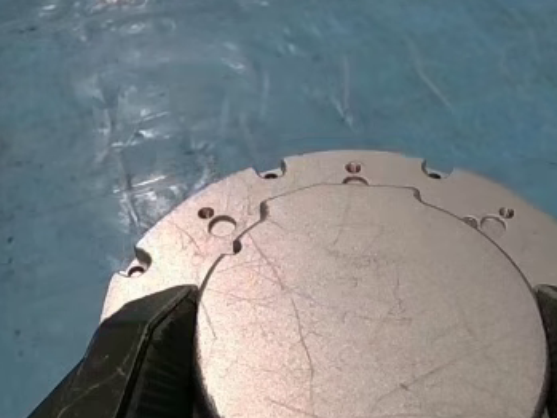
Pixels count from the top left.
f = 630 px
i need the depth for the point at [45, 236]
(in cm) 17.1 centimeters.
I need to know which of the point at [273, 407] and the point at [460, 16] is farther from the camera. The point at [460, 16].
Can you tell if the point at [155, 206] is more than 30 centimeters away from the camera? No.
